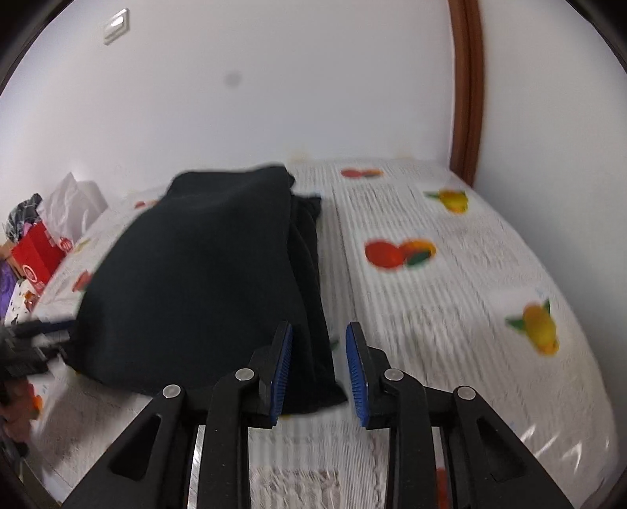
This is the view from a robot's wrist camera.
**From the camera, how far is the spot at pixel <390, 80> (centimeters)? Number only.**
39.4

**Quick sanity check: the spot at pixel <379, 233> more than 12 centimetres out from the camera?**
Yes.

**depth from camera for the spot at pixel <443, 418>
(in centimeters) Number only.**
5.7

